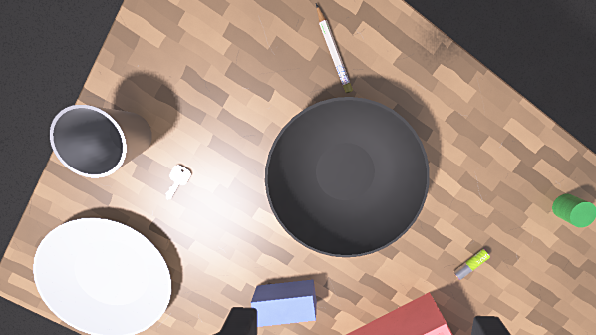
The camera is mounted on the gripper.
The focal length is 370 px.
Input: Which way is the spot at (134, 48) from the hand, and how far along each of the hand's axes (inches)?
Output: Left 9.3 in, up 5.4 in, forward 12.3 in.
Input: Report the horizontal and vertical correction that brings the gripper in line with the cup at (98, 139). Measure in inches.
Output: Left 10.9 in, up 1.6 in.
Input: side-to-side offset of the block at (285, 303) from fingertips
Measure in inches.
Output: Left 3.1 in.
Input: Are my fingertips within 6 in of the cylinder at (574, 210)? Yes or no?
Output: No.
